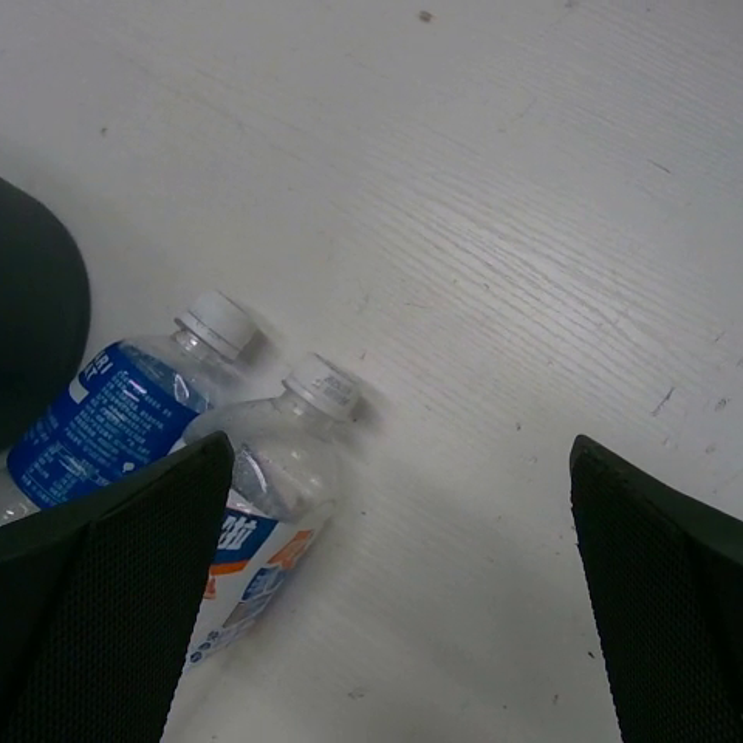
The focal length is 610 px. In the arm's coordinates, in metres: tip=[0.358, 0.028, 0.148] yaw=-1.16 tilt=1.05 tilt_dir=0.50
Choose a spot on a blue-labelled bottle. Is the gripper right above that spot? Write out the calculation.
Blue-labelled bottle: pixel (109, 418)
Spot straight below the gripper: (455, 461)
Gap right in the image ≈ -0.135 m
Gap up in the image ≈ 0.015 m
Image right, in the arm's axes = (cos(yaw), sin(yaw)) = (cos(-1.16), sin(-1.16)) = (0.399, -0.917)
Image up, in the arm's axes = (-sin(yaw), cos(yaw)) = (0.917, 0.399)
Move = gap right * image right + gap up * image up = -0.135 * (0.399, -0.917) + 0.015 * (0.917, 0.399) = (-0.040, 0.130) m
New position = tip + move = (0.358, 0.028) + (-0.040, 0.130) = (0.318, 0.158) m
Distance to move = sqrt((-0.040)^2 + 0.130^2) = 0.136 m
Lined up (within 0.02 m)? 0.136 >= 0.02, so no
